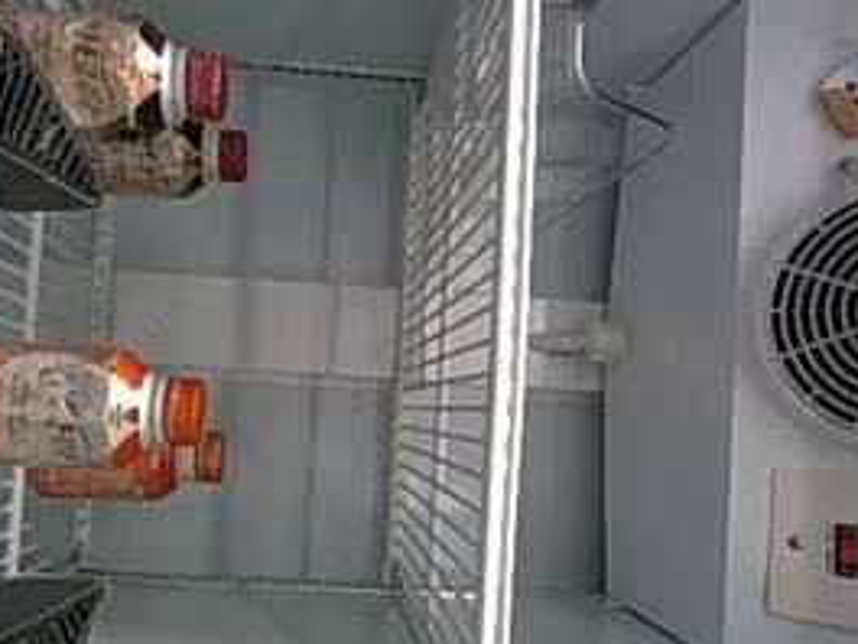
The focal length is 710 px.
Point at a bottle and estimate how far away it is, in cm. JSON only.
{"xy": [43, 404], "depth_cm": 35.1}
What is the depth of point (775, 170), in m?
0.471
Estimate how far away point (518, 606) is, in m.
0.601
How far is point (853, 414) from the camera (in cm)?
43.4
